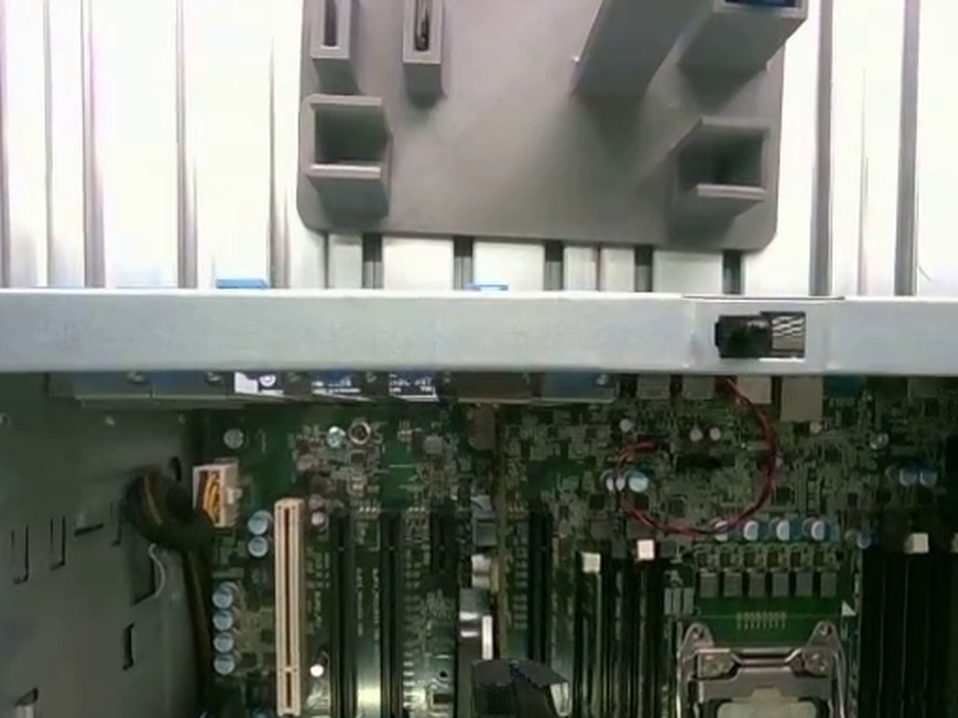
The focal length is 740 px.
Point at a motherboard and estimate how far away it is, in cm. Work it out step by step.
Location: (662, 540)
Edge pixels: (214, 568), (860, 585)
Size in pixels = √((860 - 214)² + (585 - 568)²) = 646 px
Actual size ≈ 27.3 cm
Depth = focal length × actual size / size in pixels = 740 × 27.3 / 646 = 31.3 cm
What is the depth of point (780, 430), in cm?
31.0
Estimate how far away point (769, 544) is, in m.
0.311
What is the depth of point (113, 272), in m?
0.317
